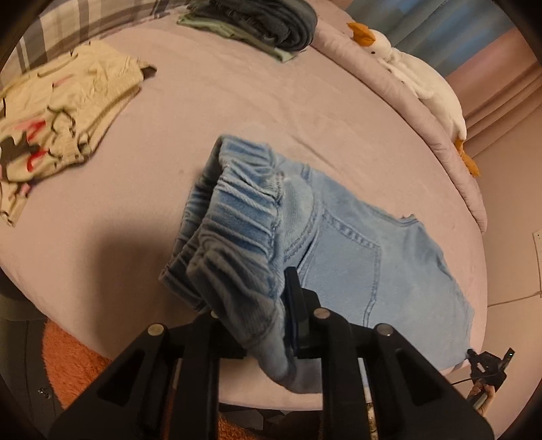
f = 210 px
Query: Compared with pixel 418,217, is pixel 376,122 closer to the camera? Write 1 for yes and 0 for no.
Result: 0
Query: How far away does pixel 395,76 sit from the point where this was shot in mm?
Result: Approx. 421 mm.
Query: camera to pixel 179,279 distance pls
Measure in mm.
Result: Approx. 107 mm.
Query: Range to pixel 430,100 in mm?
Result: Approx. 496 mm.
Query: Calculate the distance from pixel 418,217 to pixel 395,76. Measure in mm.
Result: Approx. 463 mm.
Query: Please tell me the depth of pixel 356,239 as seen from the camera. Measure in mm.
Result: Approx. 180 mm.
